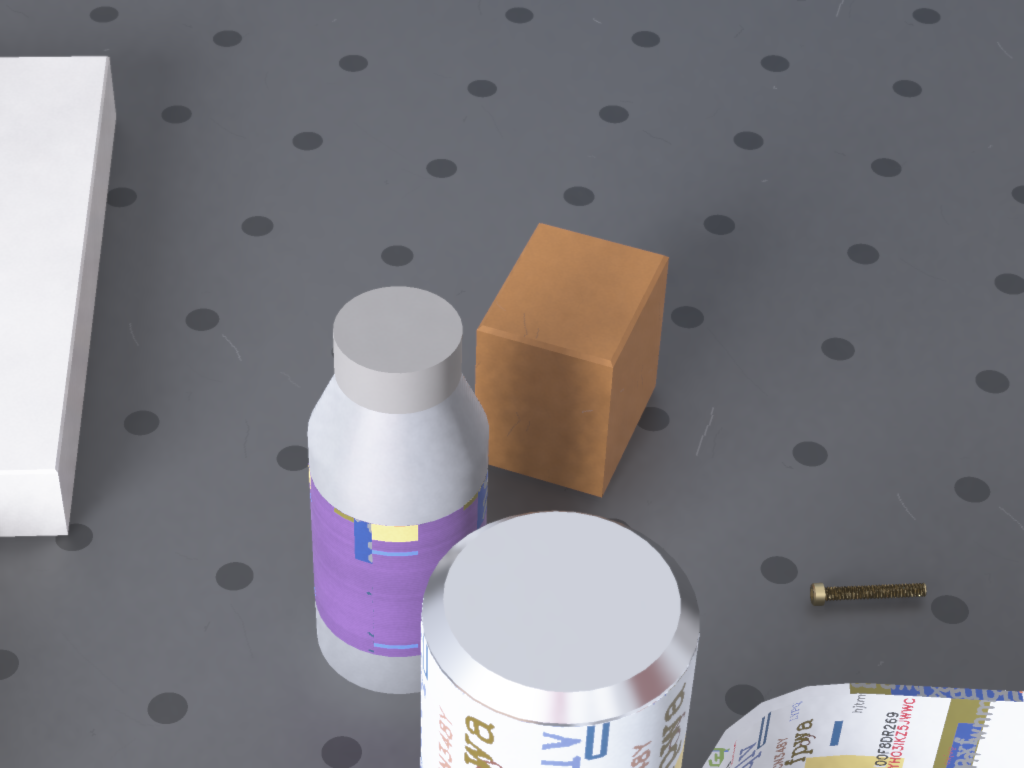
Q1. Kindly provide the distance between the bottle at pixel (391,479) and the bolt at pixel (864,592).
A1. Estimated: 14.9 centimeters.

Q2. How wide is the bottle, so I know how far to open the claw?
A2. Something like 4.3 centimeters.

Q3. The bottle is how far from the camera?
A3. The camera is 51.4 centimeters from the bottle.

